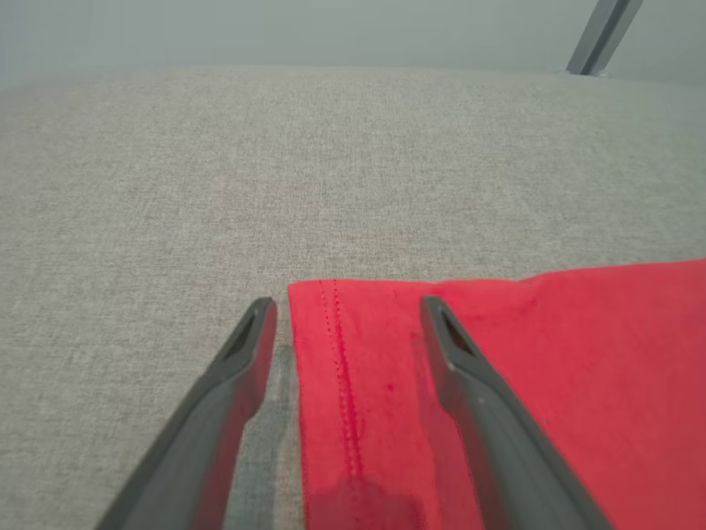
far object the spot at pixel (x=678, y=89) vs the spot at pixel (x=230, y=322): spot at pixel (x=678, y=89)
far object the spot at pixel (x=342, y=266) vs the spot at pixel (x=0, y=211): spot at pixel (x=0, y=211)
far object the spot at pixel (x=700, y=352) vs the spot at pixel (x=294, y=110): spot at pixel (x=294, y=110)
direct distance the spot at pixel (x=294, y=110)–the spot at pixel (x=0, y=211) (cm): 16.3
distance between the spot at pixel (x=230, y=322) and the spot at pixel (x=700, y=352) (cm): 17.3
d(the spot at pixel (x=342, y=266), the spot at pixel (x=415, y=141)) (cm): 9.7
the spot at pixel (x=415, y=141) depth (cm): 20.4
